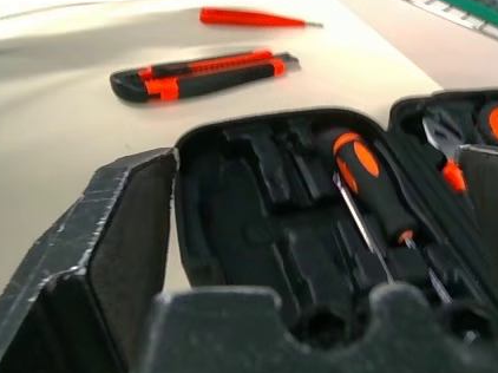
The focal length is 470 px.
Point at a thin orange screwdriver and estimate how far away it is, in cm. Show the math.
Position in the image: (230, 17)
Edges: (200, 15), (318, 22)
Apparent size = sqrt((318 - 200)^2 + (22 - 15)^2) = 118 px
Physical size: about 11.6 cm
Distance = focal length * physical size / apparent size = 470 * 11.6 / 118 = 46.2 cm
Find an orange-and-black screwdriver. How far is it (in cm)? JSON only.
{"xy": [365, 175], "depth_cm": 26.6}
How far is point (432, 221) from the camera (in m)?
0.244
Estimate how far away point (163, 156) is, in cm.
9.1
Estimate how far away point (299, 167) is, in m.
0.271
